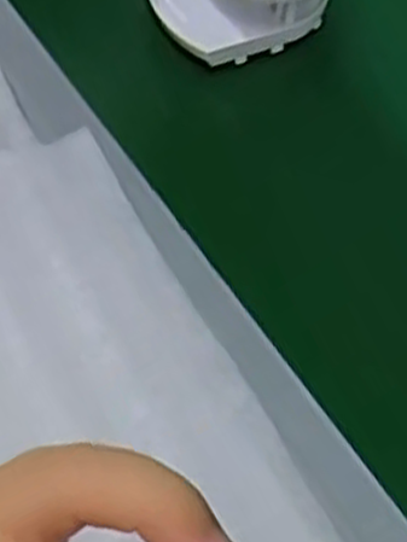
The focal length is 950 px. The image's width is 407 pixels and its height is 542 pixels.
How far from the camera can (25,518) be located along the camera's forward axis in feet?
0.534

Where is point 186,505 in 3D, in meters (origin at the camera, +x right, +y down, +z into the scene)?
(-0.003, 0.041, 0.163)

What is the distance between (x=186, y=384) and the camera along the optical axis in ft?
1.076

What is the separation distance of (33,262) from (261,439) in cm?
10.6

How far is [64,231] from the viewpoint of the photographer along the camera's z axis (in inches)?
14.01

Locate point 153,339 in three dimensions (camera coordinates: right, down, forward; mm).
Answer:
(-18, 25, 337)

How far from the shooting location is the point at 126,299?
0.343m

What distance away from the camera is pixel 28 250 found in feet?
1.148

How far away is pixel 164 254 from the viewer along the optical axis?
1.163 ft

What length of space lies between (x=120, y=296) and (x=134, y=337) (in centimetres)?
1.7

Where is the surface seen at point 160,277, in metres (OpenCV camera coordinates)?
(-0.016, 0.003, 0.350)

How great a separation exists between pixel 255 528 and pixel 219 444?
31 millimetres

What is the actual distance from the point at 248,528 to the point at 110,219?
12.8cm

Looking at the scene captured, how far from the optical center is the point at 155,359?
333 millimetres

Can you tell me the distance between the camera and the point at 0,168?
14.54 inches

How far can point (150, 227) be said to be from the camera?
36.1cm
